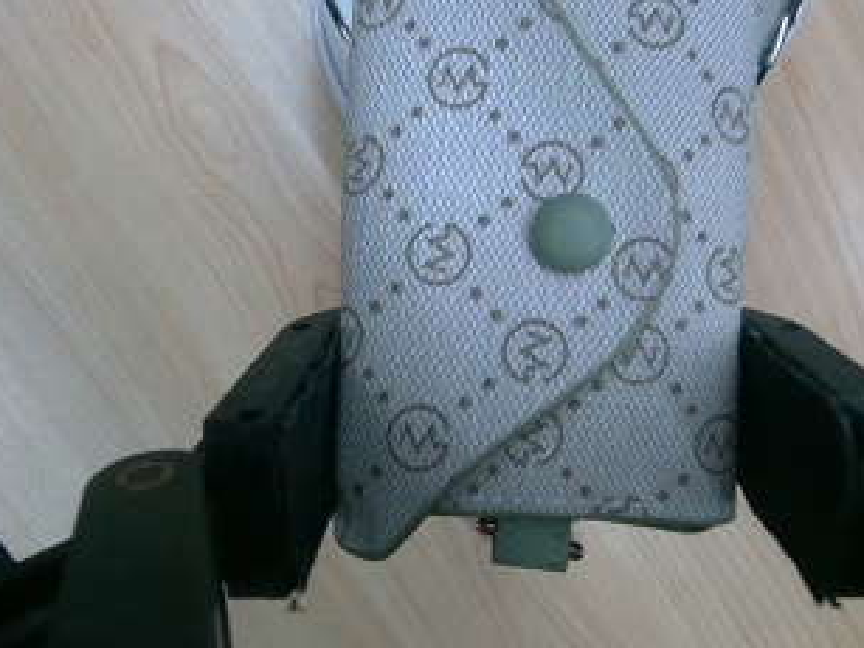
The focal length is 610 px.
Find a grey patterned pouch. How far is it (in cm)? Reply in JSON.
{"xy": [550, 122], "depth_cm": 7.8}
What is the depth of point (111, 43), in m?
0.21
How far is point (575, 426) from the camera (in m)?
0.08
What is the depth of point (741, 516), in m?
0.27
